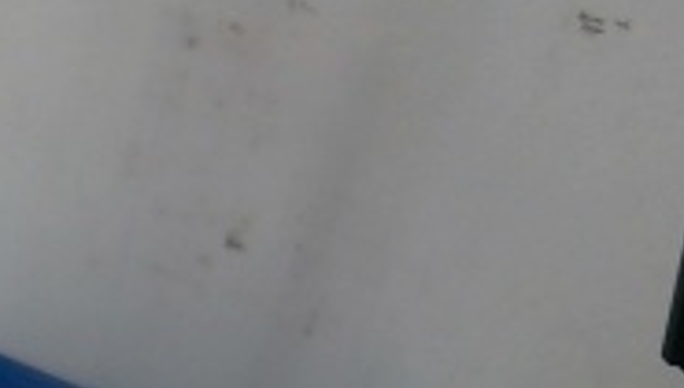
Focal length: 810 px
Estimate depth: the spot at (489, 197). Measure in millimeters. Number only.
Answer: 287
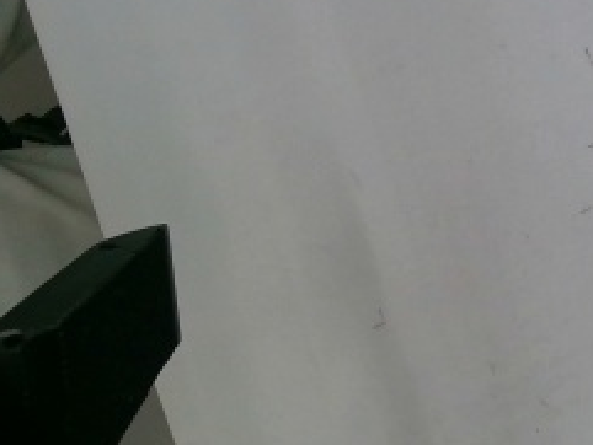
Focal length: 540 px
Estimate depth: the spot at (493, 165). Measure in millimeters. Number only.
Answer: 236
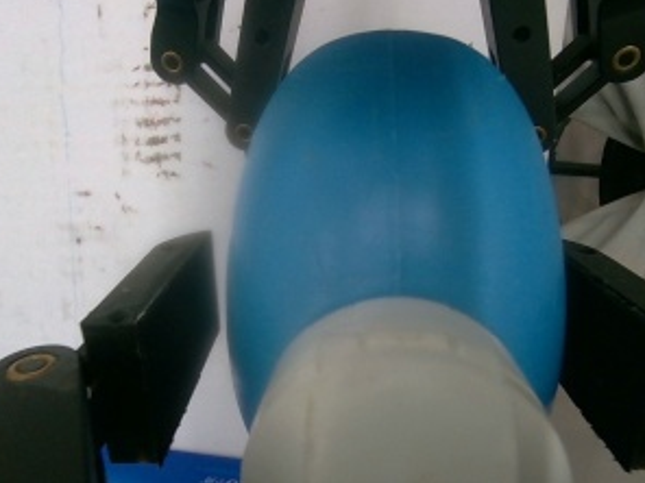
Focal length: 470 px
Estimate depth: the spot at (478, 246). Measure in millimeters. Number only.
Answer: 67
